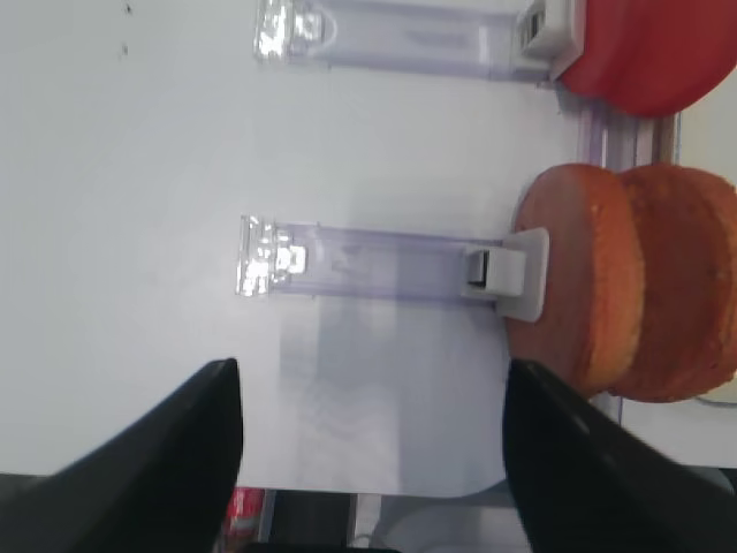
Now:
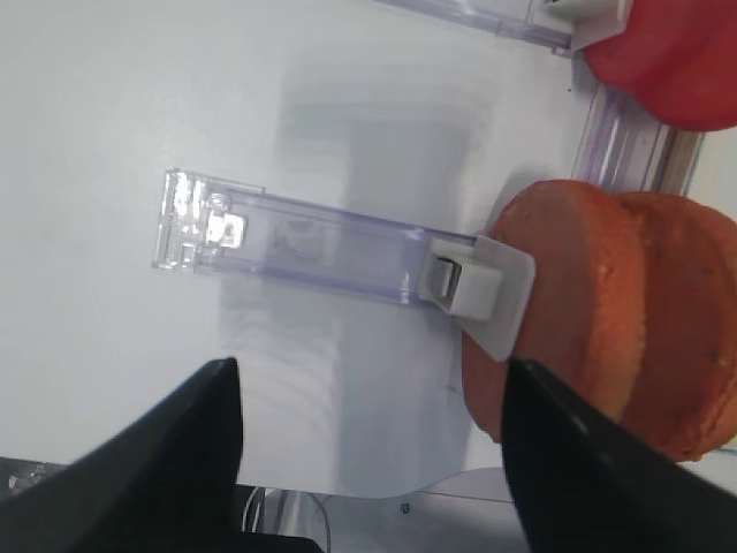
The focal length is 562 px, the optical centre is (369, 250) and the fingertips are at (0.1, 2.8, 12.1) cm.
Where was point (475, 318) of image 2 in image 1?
[508, 294]
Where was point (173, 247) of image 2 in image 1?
[250, 277]
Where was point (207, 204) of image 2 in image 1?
[275, 239]
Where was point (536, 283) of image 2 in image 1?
[551, 248]
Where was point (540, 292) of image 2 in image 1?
[555, 252]
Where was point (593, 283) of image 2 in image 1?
[590, 222]
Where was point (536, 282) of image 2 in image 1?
[551, 247]
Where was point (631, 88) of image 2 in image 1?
[599, 90]
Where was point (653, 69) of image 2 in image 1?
[611, 70]
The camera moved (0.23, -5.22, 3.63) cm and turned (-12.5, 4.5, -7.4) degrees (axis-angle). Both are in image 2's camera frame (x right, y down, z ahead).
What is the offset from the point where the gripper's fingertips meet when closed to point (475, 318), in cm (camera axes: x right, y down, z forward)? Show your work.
Match in image 1: (508, 294)
Lens distortion: small
With the camera's turn undone = (508, 294) rotated by (12.5, -4.5, 7.4) degrees = (464, 186)
Shift in y = 186 - 318 = -132 px
Pixels from centre = 186 - 250 = -64 px
Depth = (focal length * move down - pixels from centre * move ahead) / shift = (562 * (-5.22) - (-64) * 3.63) / (-132) = (-2933.64 - (-232.32)) / (-132) = -2701.32 / (-132) = 20.5 cm
Right of the camera = (x - centre x) * depth / focal length = (475 - 369) * 20.5 / 562 = 3.9 cm
Down from the camera = (y - centre y) * depth / focal length = (318 - 250) * 20.5 / 562 = 2.5 cm
From the fingertips = (right, down, depth) - fingertips = (3.9, 2.5, 20.5) - (0.1, 2.8, 12.1) = (3.8, -0.3, 8.4) cm
Would the fingertips close on that exact spot? no
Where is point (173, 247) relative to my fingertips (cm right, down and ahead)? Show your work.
Match in image 1: (250, 277)
Lens distortion: small
With the camera's turn undone = (250, 277) rotated by (12.5, -4.5, 7.4) degrees = (206, 134)
Shift in y = 134 - 247 = -113 px
Pixels from centre = 134 - 250 = -116 px
Depth = (focal length * move down - pixels from centre * move ahead) / shift = (562 * (-5.22) - (-116) * 3.63) / (-113) = (-2933.64 - (-421.08)) / (-113) = -2512.56 / (-113) = 22.2 cm
Right of the camera = (x - centre x) * depth / focal length = (173 - 369) * 22.2 / 562 = -7.7 cm
Down from the camera = (y - centre y) * depth / focal length = (247 - 250) * 22.2 / 562 = -0.1 cm
From the fingertips = (right, down, depth) - fingertips = (-7.7, -0.1, 22.2) - (0.1, 2.8, 12.1) = (-7.8, -2.9, 10.1) cm
Would the fingertips close on that exact spot? no
